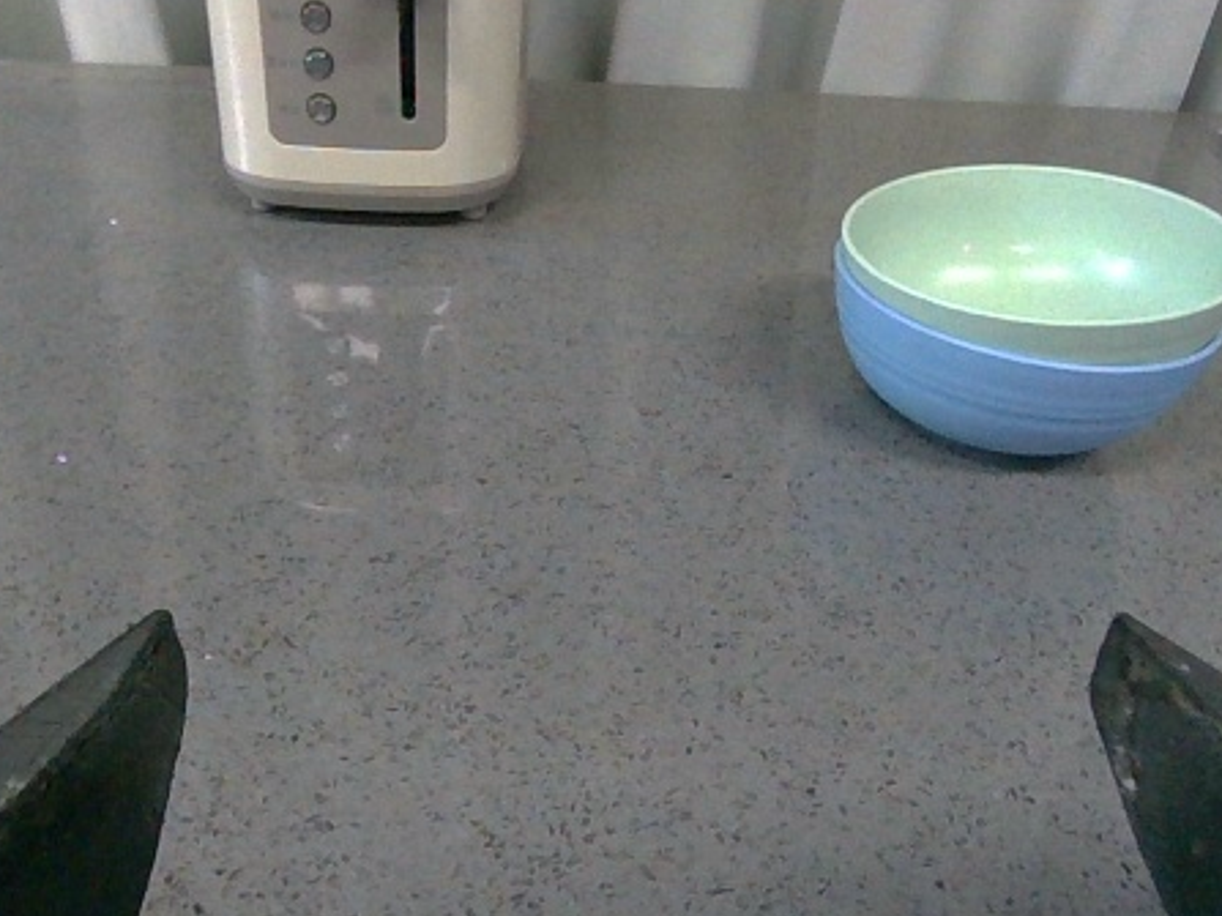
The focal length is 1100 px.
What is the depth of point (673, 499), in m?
0.37
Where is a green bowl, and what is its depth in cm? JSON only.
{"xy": [1053, 263], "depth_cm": 43.8}
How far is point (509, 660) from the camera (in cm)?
30.2
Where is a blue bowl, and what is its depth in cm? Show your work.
Position in the image: (980, 395)
Opposite edges: (843, 333), (1174, 404)
Size in the image = sqrt((1174 - 843)**2 + (404 - 333)**2) = 339 px
Physical size ~ 11.1 cm
Distance from the camera = focal length * physical size / size in the image = 1100 * 11.1 / 339 = 36.0 cm
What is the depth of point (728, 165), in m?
0.65
